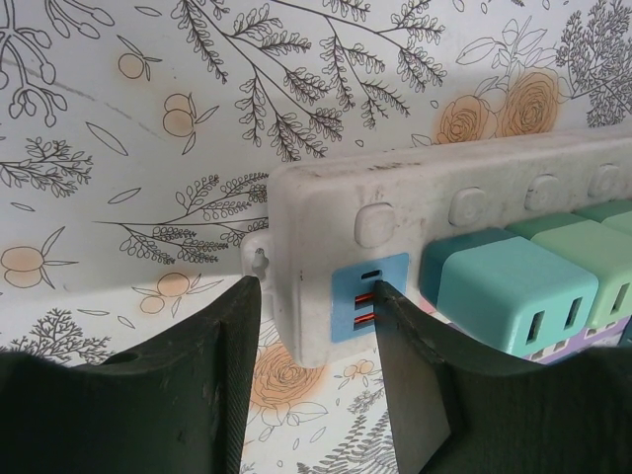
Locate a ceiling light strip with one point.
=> Not in frame
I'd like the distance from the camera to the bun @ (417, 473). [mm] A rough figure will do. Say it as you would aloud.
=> Not found
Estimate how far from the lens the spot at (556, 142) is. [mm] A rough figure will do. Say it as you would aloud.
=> One hundred seventy millimetres
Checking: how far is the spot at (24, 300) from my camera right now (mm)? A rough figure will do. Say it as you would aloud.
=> One hundred twenty-eight millimetres
